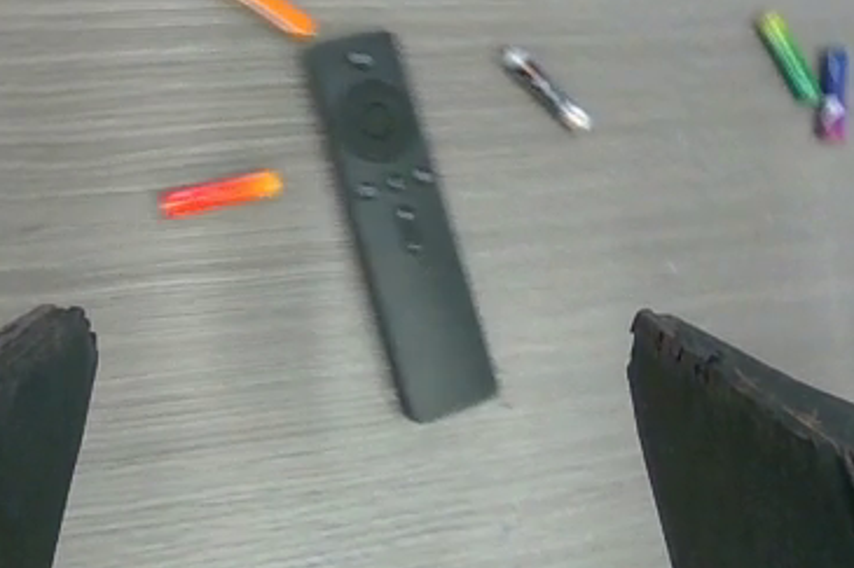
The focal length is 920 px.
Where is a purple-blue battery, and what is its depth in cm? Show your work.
Pixel: (831, 61)
Opposite edges: (830, 141), (834, 48)
Apparent span = √((834 − 830)² + (141 − 48)²) = 93 px
True span ≈ 4.4 cm
Distance = focal length × true span / apparent span = 920 × 4.4 / 93 = 43.5 cm
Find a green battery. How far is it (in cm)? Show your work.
Pixel: (773, 33)
Opposite edges: (763, 12), (815, 104)
Apparent span = √((815 − 763)² + (104 − 12)²) = 106 px
True span ≈ 4.8 cm
Distance = focal length × true span / apparent span = 920 × 4.8 / 106 = 41.7 cm
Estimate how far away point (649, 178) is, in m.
0.40
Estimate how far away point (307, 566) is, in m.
0.34
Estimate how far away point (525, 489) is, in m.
0.37
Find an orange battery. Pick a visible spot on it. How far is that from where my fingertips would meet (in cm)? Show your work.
Where the fingertips would meet: at (363, 337), depth ≈ 14.9 cm
Orange battery: at (253, 185), depth ≈ 34.1 cm
Forward = object depth − fingertip depth = 34.1 − 14.9 = 19.2 cm
Right of the fingertips ≈ -4.5 cm
Down from the fingertips ≈ -3.3 cm
Straight-line distance = √(forward² + right² + down²) = √(19.2² + (-4.5)² + (-3.3)²) = 20.0 cm
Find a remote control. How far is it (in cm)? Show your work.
Pixel: (359, 80)
Opposite edges: (346, 36), (453, 409)
Apparent span = √((453 − 346)² + (409 − 36)²) = 388 px
True span ≈ 15.0 cm
Distance = focal length × true span / apparent span = 920 × 15.0 / 388 = 35.6 cm
